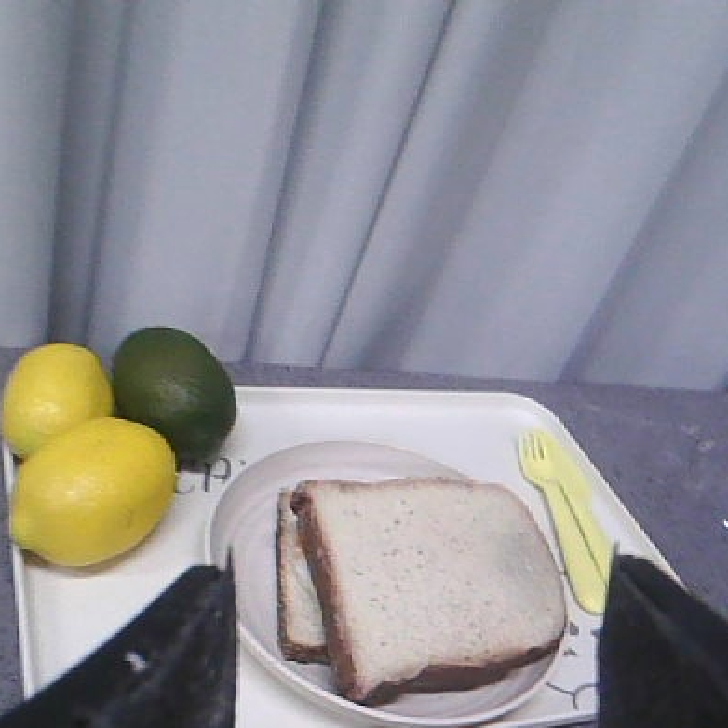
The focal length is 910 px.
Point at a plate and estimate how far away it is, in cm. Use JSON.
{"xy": [241, 529], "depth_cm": 50.8}
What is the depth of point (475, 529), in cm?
48.5
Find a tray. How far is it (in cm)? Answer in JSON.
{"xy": [464, 429], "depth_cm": 64.7}
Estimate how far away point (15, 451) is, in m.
0.471
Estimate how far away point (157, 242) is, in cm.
58.1
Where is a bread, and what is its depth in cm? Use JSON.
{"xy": [436, 576], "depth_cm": 45.5}
